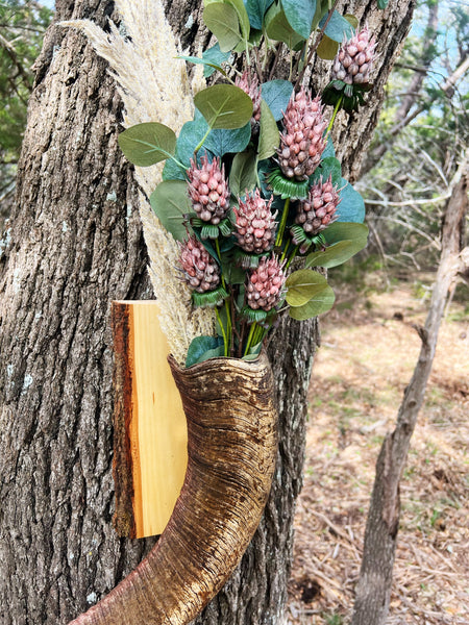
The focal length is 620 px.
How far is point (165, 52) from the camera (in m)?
0.69
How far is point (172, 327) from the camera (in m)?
0.70
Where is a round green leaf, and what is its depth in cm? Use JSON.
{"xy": [339, 245], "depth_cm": 65.4}
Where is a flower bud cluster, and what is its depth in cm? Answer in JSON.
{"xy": [301, 136], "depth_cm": 58.9}
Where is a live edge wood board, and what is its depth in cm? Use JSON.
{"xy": [145, 422], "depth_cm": 77.6}
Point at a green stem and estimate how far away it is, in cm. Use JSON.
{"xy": [226, 304], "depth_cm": 66.4}
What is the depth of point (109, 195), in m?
0.81
